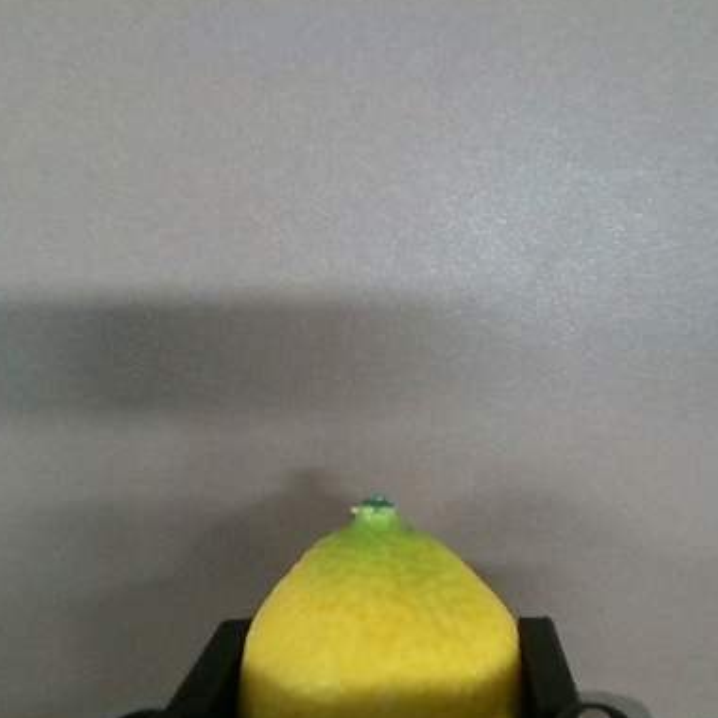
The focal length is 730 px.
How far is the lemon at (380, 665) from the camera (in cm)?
13.2
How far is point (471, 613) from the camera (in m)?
0.136
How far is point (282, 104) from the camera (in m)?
0.171
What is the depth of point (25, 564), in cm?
18.0
